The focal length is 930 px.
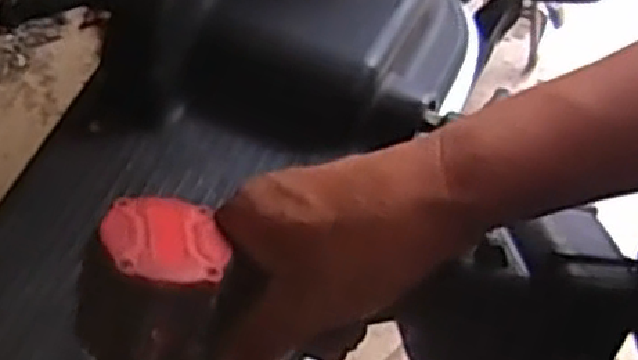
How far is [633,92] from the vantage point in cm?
35.7

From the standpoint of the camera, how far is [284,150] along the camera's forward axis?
1.996 ft

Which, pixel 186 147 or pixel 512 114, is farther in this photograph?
pixel 186 147

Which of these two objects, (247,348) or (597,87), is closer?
(597,87)

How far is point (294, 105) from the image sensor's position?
603mm

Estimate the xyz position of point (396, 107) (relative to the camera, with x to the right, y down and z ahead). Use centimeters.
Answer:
(4.9, -4.6, 60.6)

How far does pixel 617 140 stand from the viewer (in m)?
0.365

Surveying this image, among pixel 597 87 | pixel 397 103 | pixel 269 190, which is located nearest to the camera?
pixel 597 87

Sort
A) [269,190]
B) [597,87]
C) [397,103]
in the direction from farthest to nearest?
[397,103]
[269,190]
[597,87]

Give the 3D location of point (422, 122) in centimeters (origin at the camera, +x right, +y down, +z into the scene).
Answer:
(6.6, -3.7, 61.0)

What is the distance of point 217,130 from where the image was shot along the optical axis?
61.3cm

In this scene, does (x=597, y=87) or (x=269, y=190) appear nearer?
(x=597, y=87)

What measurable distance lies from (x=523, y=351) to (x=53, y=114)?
2.393 feet

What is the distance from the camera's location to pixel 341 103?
0.601 meters

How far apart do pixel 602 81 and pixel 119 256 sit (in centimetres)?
20.2

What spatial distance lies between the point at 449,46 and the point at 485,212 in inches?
11.53

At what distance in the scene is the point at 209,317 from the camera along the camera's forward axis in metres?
0.398

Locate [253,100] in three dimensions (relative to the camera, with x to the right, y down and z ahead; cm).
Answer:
(-4.2, -5.1, 60.2)

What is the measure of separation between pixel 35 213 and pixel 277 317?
0.874 feet

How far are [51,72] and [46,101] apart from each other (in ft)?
0.139

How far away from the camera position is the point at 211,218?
0.415m

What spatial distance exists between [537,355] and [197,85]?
283 millimetres

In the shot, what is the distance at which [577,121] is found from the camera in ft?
1.180
